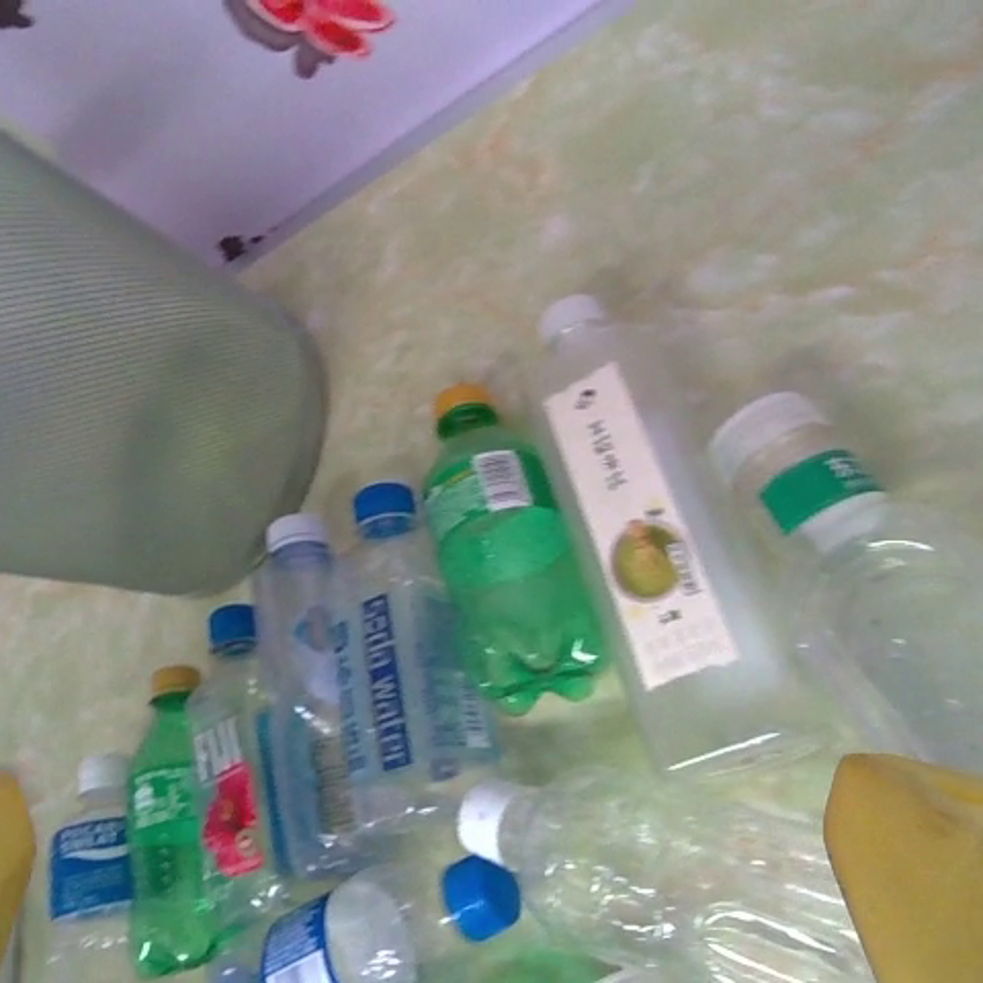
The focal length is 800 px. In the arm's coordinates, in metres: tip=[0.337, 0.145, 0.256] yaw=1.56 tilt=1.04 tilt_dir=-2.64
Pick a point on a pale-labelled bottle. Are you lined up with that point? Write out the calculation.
Pale-labelled bottle: at (635, 543)
Spot straight below the gripper: (895, 817)
Gap right in the image: about -0.049 m
Gap up in the image: about 0.092 m
Image right, in the arm's axes = (cos(yaw), sin(yaw)) = (cos(1.56), sin(1.56)) = (0.011, 1.000)
Image up, in the arm's axes = (-sin(yaw), cos(yaw)) = (-1.000, 0.011)
Move = gap right * image right + gap up * image up = -0.049 * (0.011, 1.000) + 0.092 * (-1.000, 0.011) = (-0.093, -0.048) m
New position = tip + move = (0.337, 0.145) + (-0.093, -0.048) = (0.244, 0.097) m
Length of the move = sqrt((-0.093)^2 + (-0.048)^2) = 0.105 m
Lined up (within 0.02 m)? 0.105 >= 0.02, so no
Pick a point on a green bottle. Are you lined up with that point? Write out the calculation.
Green bottle: at (515, 572)
Spot straight below the gripper: (895, 817)
Gap right in the image: about -0.101 m
Gap up in the image: about 0.094 m
Image right, in the arm's axes = (cos(yaw), sin(yaw)) = (cos(1.56), sin(1.56)) = (0.011, 1.000)
Image up, in the arm's axes = (-sin(yaw), cos(yaw)) = (-1.000, 0.011)
Move = gap right * image right + gap up * image up = -0.101 * (0.011, 1.000) + 0.094 * (-1.000, 0.011) = (-0.095, -0.100) m
New position = tip + move = (0.337, 0.145) + (-0.095, -0.100) = (0.242, 0.045) m
Length of the move = sqrt((-0.095)^2 + (-0.100)^2) = 0.138 m
Lined up (within 0.02 m)? 0.138 >= 0.02, so no
